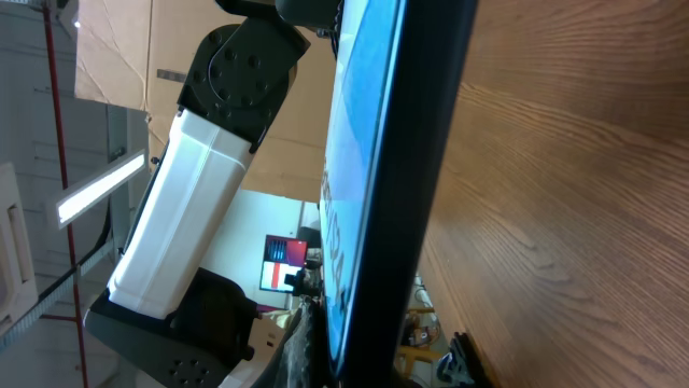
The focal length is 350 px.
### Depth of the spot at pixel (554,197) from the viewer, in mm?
~412 millimetres.

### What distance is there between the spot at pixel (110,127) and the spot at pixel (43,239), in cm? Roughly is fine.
~105 centimetres.

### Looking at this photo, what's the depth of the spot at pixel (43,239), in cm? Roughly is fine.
~274 centimetres.

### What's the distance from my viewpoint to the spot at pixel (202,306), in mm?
~327 millimetres.

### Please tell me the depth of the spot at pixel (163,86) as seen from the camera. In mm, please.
~741 millimetres.

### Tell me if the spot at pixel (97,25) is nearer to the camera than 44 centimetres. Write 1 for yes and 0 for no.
0

